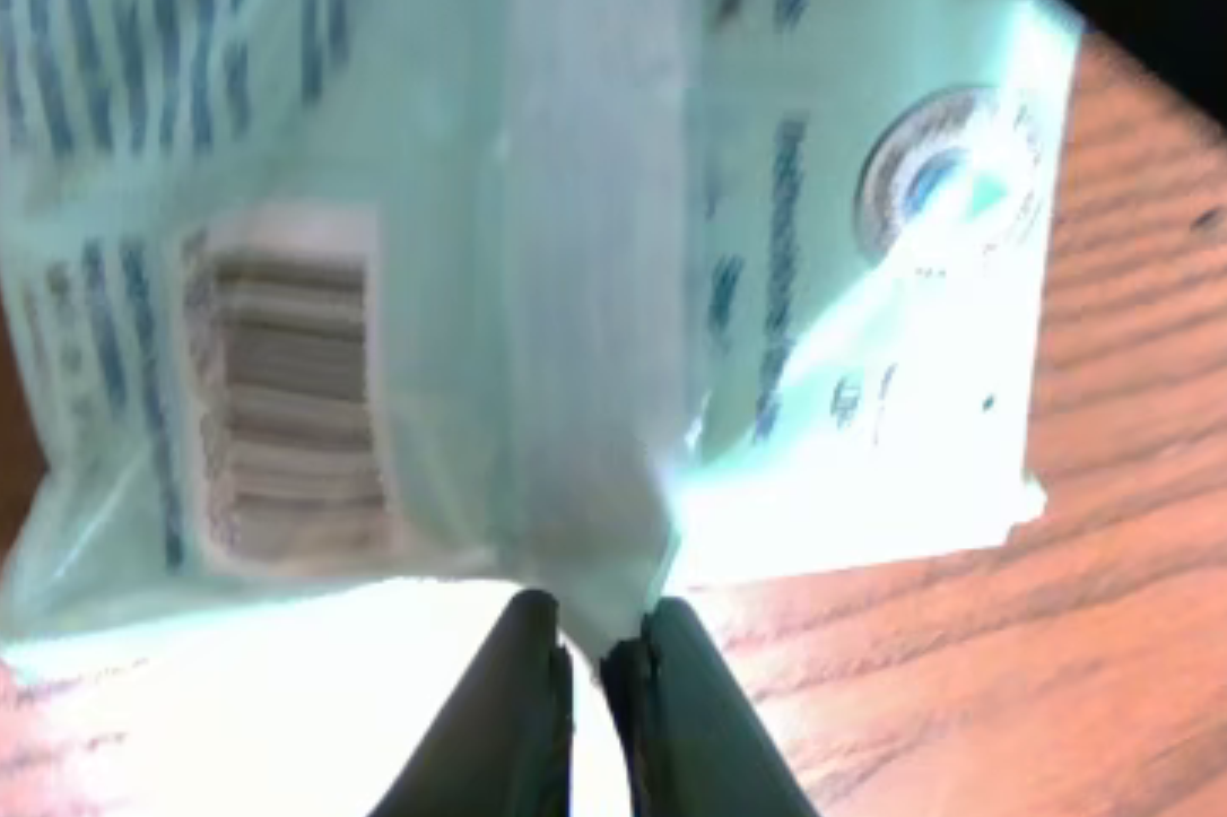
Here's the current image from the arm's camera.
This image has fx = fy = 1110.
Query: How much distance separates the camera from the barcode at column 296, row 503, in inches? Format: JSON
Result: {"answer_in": 3.4}
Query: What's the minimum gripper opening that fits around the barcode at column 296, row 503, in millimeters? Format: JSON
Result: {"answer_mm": 13}
